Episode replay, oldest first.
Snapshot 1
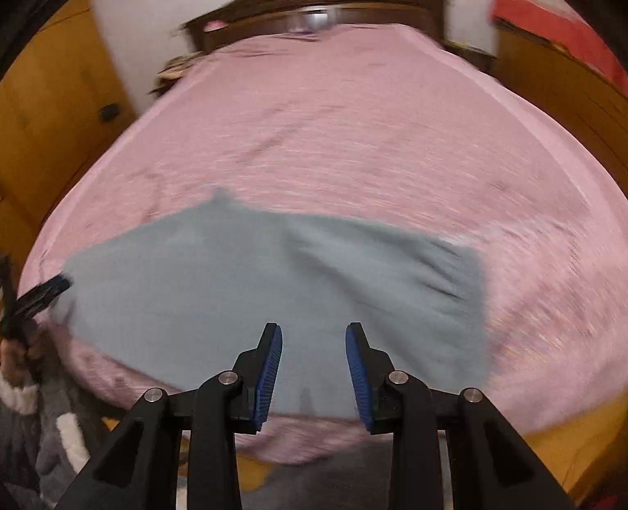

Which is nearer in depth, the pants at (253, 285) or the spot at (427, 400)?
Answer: the spot at (427, 400)
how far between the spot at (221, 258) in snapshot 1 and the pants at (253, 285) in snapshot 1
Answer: about 6.0 cm
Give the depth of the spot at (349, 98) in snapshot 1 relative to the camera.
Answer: about 48.6 cm
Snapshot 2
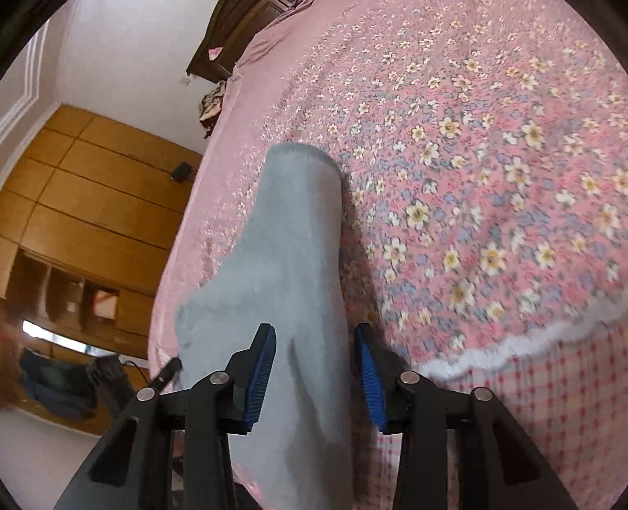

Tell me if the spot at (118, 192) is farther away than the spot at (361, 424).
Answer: yes
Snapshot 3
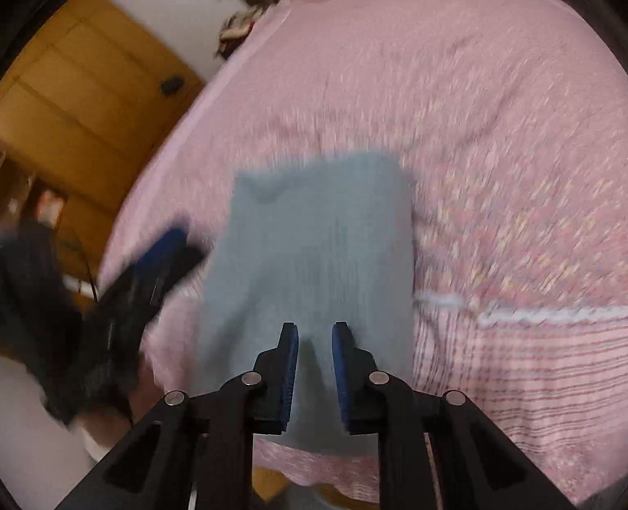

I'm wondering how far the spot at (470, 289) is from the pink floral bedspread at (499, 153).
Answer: about 11.0 cm
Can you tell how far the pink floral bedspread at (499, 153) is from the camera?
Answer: about 14.1 cm
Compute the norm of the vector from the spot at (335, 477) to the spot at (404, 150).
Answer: about 25.1 cm
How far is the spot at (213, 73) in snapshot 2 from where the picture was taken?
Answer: about 154.6 cm
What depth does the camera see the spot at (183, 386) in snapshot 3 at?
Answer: about 20.8 cm
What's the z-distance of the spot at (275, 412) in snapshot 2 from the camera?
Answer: about 13.2 cm
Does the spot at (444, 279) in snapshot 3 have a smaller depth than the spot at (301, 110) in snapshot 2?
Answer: yes
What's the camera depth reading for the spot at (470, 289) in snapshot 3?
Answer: about 12.4 cm
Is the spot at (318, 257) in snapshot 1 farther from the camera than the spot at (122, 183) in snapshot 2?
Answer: no
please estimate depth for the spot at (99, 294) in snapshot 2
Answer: about 155.0 cm
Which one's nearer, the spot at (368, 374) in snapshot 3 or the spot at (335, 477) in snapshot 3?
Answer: the spot at (368, 374) in snapshot 3
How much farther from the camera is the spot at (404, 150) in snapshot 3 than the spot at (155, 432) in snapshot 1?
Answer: 13.9 cm
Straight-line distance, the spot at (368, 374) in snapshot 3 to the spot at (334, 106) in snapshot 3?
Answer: about 27.6 cm
